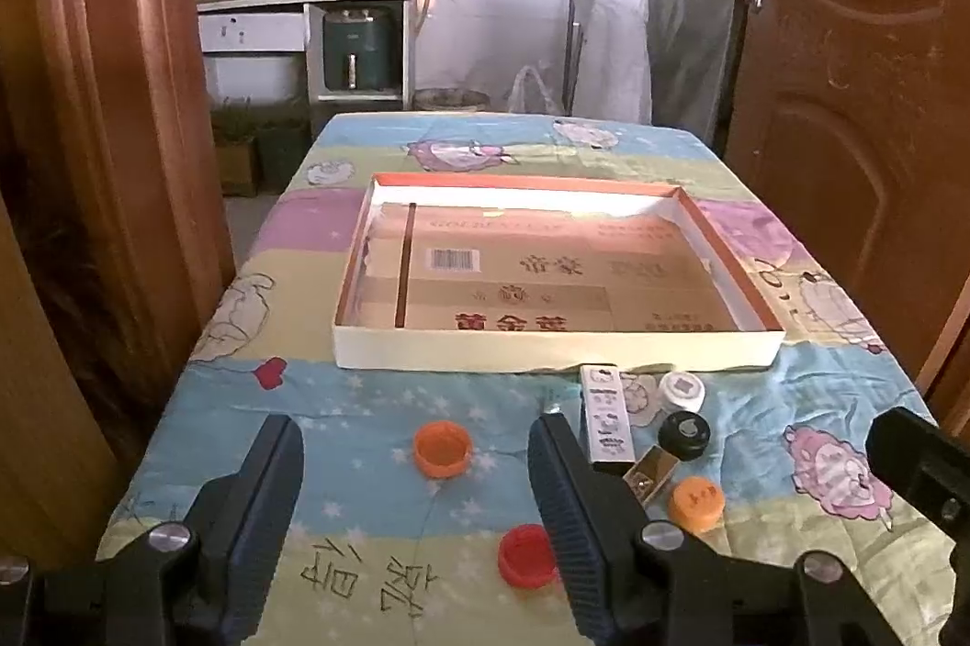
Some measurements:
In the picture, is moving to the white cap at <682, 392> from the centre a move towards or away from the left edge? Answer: away from
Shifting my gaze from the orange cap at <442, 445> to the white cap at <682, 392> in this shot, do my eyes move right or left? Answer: right
